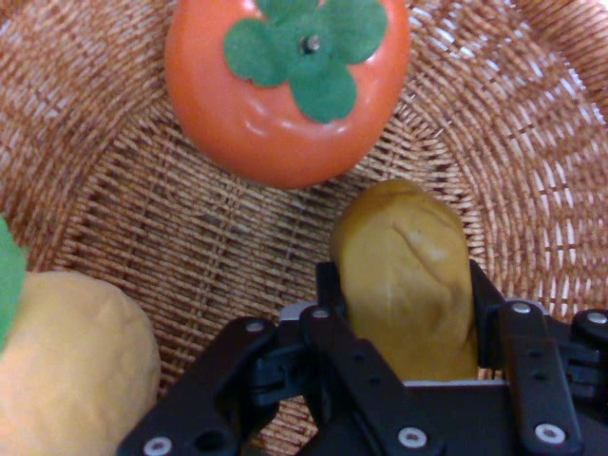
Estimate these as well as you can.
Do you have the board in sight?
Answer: No.
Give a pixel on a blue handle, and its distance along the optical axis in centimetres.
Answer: There isn't a blue handle in this view.
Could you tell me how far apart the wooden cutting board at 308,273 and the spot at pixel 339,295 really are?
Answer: I can't see the wooden cutting board here.
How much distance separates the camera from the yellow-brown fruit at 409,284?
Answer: 16.8cm.
